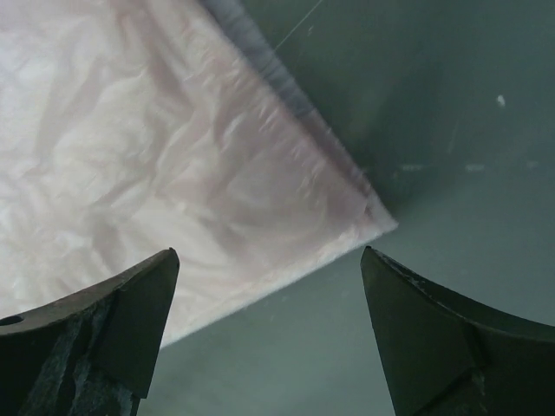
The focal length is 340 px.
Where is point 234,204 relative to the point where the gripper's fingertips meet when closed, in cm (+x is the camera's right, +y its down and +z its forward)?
(-1.8, -2.4, 2.2)

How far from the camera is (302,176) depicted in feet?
0.524

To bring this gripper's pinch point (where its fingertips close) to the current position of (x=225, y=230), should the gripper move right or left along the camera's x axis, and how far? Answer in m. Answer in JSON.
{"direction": "left", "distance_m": 0.024}

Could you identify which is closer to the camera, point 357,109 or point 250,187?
point 357,109

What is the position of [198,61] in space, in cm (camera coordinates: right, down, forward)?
(-3.2, -6.1, 13.8)

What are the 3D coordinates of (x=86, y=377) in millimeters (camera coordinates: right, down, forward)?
(-45, 39, 78)

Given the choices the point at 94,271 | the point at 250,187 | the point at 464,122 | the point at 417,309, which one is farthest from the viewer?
the point at 94,271

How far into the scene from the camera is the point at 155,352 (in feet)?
0.408

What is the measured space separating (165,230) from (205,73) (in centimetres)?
8.7

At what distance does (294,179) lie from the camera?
161 millimetres

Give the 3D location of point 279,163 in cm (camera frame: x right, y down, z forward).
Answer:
(0.1, -2.2, 15.7)

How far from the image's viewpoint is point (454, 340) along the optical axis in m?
0.075

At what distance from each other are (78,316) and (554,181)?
0.187 metres

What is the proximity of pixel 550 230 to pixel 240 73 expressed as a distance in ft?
0.529

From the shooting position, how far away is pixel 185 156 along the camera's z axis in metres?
0.160

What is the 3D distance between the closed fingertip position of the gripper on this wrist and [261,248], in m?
0.035

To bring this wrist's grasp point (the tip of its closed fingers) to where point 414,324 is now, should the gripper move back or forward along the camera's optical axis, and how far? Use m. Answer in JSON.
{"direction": "back", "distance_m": 0.053}

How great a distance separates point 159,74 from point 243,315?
0.144 metres

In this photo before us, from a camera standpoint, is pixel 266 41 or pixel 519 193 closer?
pixel 266 41

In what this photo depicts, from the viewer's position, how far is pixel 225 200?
17.1 cm

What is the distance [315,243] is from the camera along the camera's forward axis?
17.9 cm

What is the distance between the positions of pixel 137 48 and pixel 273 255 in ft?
0.383

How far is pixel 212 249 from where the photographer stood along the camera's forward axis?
188 mm

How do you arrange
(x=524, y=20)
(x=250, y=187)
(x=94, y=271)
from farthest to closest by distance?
(x=94, y=271) > (x=250, y=187) > (x=524, y=20)

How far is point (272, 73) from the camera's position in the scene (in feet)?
0.451

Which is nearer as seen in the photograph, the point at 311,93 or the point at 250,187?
the point at 311,93

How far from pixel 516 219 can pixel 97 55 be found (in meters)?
0.202
